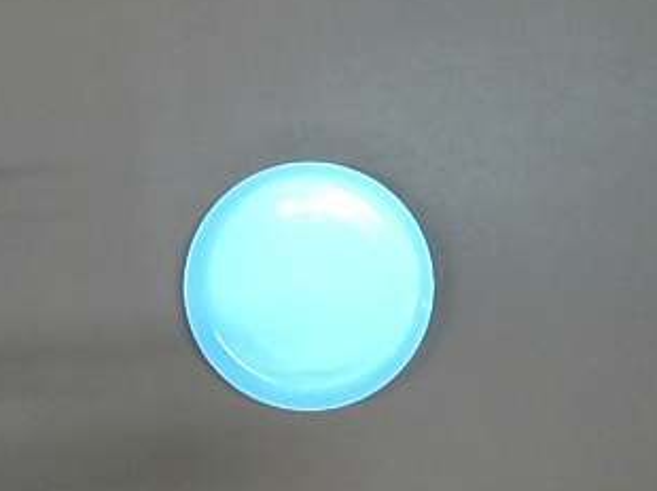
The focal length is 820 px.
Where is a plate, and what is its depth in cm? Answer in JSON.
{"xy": [308, 271], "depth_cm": 61.6}
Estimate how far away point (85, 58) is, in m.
0.606
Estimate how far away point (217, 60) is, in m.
0.602
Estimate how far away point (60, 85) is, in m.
0.609
